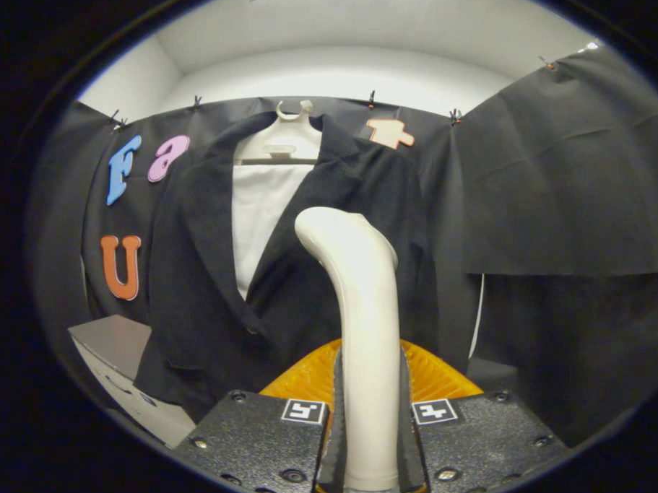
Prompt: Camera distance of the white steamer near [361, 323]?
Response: ~110 mm

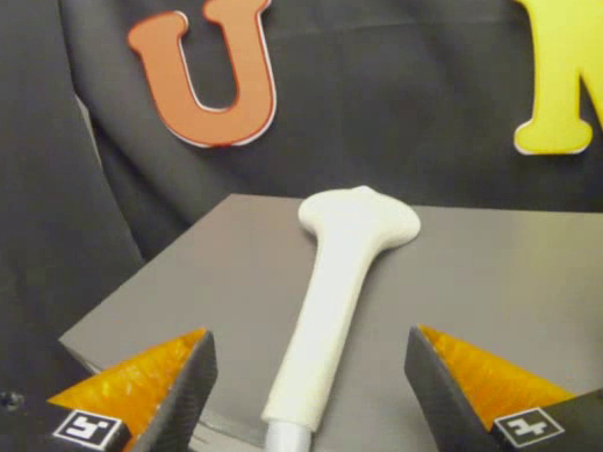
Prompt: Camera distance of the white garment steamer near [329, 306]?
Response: ~222 mm

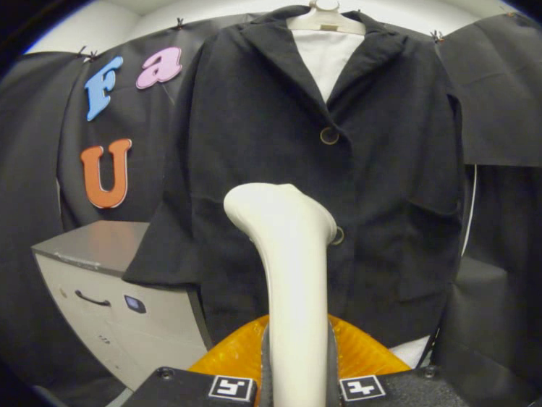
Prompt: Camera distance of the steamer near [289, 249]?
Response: ~125 mm

